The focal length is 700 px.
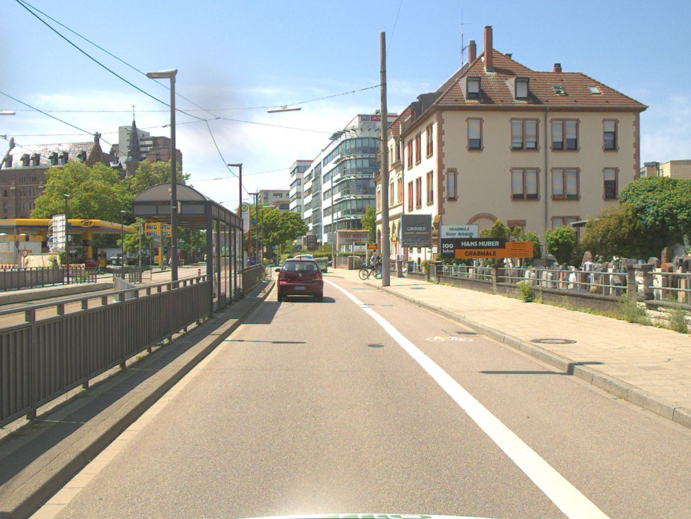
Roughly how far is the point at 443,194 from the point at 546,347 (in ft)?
125

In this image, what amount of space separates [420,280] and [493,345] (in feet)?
90.0

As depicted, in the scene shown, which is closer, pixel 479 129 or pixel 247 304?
pixel 247 304

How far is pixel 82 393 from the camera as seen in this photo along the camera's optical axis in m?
7.33

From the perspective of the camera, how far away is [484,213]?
49329 millimetres

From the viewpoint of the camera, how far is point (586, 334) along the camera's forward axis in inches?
515

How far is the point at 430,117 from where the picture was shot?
50.8 m

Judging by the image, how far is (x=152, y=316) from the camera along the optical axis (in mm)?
10305

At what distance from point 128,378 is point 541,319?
1049 cm

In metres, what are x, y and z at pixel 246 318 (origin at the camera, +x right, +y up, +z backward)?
(-2.46, -1.38, -17.28)

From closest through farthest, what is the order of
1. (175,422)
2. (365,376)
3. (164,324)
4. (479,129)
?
(175,422) < (365,376) < (164,324) < (479,129)

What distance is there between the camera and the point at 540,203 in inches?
1960

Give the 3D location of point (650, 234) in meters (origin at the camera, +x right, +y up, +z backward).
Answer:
(16.14, 1.28, -37.08)

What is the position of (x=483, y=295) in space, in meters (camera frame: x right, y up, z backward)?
(4.99, -1.22, -25.19)

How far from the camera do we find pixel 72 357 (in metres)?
6.83

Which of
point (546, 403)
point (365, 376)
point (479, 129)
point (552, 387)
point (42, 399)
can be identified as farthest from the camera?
point (479, 129)

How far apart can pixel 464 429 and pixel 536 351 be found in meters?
5.20

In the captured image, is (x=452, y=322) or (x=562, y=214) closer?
(x=452, y=322)

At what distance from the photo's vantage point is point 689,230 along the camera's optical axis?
33149 mm

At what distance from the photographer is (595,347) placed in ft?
37.4

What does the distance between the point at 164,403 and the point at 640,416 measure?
4940 millimetres

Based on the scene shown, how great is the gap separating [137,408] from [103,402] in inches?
21.0

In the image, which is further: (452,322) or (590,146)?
(590,146)
